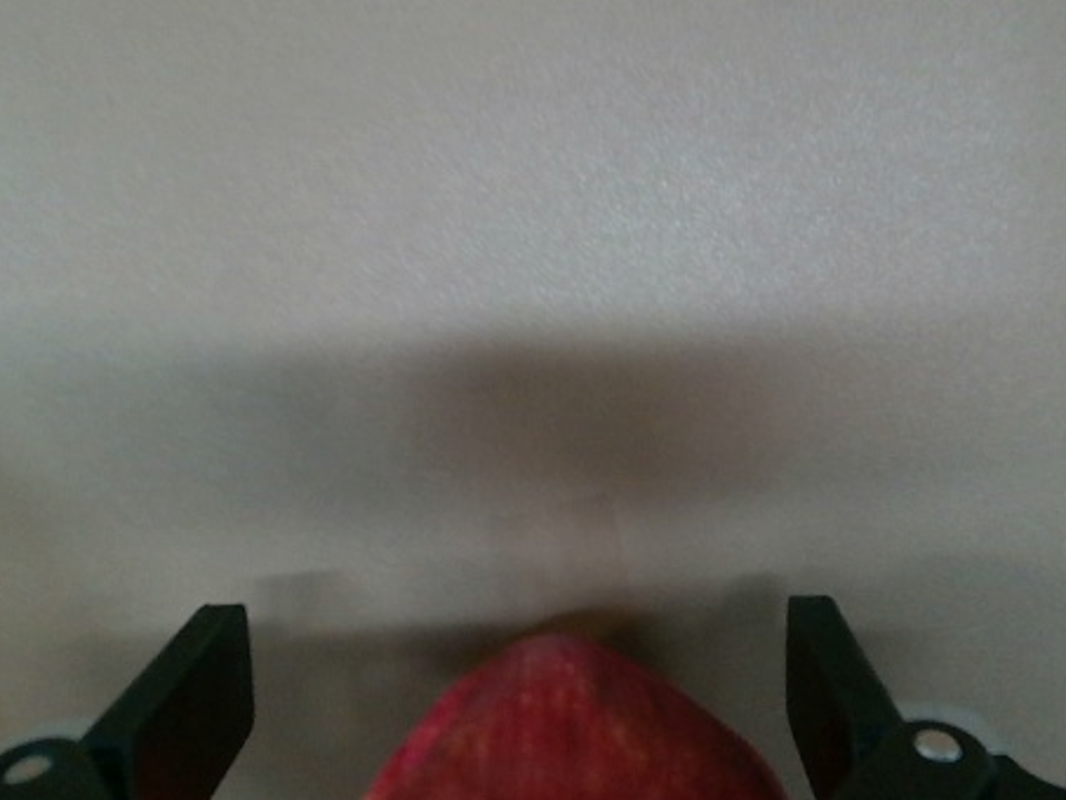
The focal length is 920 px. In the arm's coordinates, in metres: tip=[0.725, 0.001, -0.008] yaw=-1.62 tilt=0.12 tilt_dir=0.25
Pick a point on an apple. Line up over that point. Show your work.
Apple: pixel (568, 742)
Spot straight below the gripper: (524, 620)
Gap right in the picture ≈ 0.009 m
Gap up in the picture ≈ -0.006 m
Picture right, in the arm's axes = (cos(yaw), sin(yaw)) = (cos(-1.62), sin(-1.62)) = (-0.049, -0.999)
Picture up, in the arm's axes = (-sin(yaw), cos(yaw)) = (0.999, -0.049)
Move = gap right * picture right + gap up * picture up = 0.009 * (-0.049, -0.999) + (-0.006) * (0.999, -0.049) = (-0.006, -0.009) m
Goal = tip + move = (0.725, 0.001) + (-0.006, -0.009) = (0.719, -0.008) m
Length of the move = sqrt((-0.006)^2 + (-0.009)^2) = 0.011 m
Lined up already (within 0.02 m)? 0.011 < 0.02, so yes
